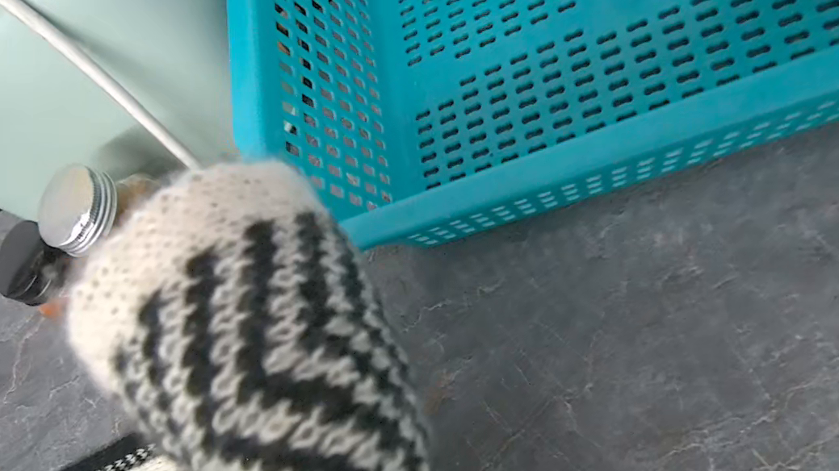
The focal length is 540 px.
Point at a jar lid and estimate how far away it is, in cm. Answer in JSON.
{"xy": [78, 205], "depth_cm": 26.8}
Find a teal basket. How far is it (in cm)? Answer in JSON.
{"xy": [530, 20], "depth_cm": 30.9}
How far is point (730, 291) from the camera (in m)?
0.246
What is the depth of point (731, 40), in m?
0.262
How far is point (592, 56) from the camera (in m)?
0.289
